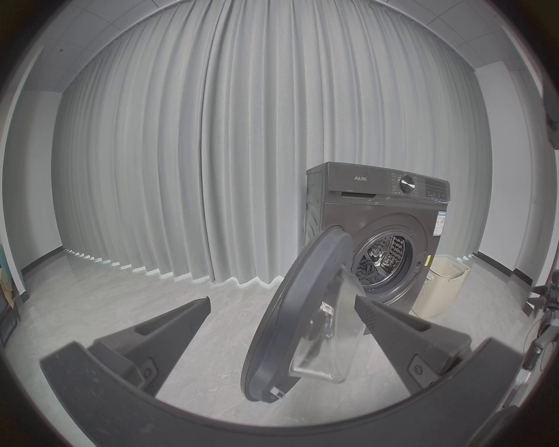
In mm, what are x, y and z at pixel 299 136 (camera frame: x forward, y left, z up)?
(850, -125, 539)

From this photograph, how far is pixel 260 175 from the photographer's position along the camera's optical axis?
923 mm

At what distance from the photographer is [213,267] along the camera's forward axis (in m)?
1.07

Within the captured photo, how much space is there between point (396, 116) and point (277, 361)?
144.1 cm

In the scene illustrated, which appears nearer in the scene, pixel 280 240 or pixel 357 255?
pixel 357 255

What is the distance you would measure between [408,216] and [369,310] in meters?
0.59

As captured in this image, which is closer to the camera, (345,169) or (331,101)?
(345,169)

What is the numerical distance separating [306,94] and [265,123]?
0.34 m

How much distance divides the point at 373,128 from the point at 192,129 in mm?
1212

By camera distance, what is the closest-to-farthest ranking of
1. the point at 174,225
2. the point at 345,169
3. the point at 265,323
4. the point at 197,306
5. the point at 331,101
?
the point at 197,306, the point at 265,323, the point at 345,169, the point at 331,101, the point at 174,225

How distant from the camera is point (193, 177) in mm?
903

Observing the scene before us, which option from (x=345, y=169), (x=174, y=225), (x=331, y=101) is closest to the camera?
(x=345, y=169)

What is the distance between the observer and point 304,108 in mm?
807

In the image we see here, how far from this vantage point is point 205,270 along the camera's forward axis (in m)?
1.13

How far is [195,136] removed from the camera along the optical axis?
0.82 metres

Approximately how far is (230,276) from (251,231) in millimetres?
441

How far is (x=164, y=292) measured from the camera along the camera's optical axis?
3.113ft

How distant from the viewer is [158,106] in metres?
0.74

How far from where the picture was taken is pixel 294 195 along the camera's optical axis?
37.96 inches

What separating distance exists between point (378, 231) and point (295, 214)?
57.3 cm

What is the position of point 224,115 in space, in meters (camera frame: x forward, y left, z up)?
(0.815, 0.347, 0.696)

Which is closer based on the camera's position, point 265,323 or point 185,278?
point 265,323

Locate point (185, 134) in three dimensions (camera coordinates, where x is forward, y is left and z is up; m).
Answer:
(0.817, 0.622, 0.597)
